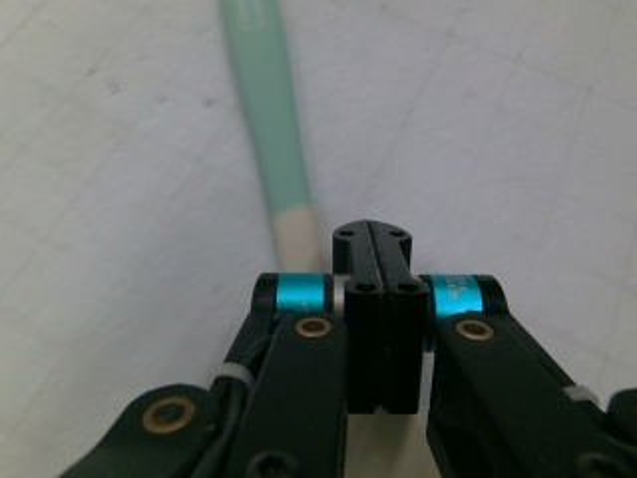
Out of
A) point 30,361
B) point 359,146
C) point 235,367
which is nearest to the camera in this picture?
point 235,367

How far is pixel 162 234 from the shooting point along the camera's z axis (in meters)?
0.117

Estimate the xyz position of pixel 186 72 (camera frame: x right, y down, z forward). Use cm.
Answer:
(-4.2, -5.2, 13.6)

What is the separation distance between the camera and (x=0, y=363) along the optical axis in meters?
0.105

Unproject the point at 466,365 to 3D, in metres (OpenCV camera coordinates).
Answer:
(0.021, 0.018, 0.061)

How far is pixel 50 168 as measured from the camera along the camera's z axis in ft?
0.406

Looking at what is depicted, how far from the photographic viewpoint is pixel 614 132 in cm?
13.0

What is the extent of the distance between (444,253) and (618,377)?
0.052 metres

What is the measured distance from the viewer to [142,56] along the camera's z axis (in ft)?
0.453

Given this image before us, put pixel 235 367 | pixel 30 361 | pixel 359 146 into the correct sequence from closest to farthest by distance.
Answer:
pixel 235 367 → pixel 30 361 → pixel 359 146

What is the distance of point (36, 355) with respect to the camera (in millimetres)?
106

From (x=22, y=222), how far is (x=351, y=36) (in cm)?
11.3

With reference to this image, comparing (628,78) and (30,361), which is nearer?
(30,361)

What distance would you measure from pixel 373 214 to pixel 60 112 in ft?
0.322

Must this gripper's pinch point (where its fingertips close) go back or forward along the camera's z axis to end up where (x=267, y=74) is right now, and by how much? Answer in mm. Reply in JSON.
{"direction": "forward", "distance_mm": 22}

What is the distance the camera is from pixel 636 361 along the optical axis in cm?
10.7

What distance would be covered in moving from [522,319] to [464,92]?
0.072 m

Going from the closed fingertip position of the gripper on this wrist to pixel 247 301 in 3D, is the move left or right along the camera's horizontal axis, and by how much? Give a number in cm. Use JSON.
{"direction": "left", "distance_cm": 3.0}

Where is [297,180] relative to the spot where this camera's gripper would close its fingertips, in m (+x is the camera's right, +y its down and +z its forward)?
(-0.018, -0.024, 0.009)

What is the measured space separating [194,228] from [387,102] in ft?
0.227

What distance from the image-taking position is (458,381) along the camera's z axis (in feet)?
0.201

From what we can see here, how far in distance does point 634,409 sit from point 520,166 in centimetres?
8.6

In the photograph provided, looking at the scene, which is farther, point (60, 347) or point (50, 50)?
point (50, 50)

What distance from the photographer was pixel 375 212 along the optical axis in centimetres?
12.0

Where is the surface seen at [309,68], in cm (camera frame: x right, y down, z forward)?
(-0.3, -5.4, 13.7)

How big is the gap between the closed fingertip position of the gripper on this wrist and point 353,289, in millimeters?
39

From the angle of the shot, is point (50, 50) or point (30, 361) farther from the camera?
point (50, 50)
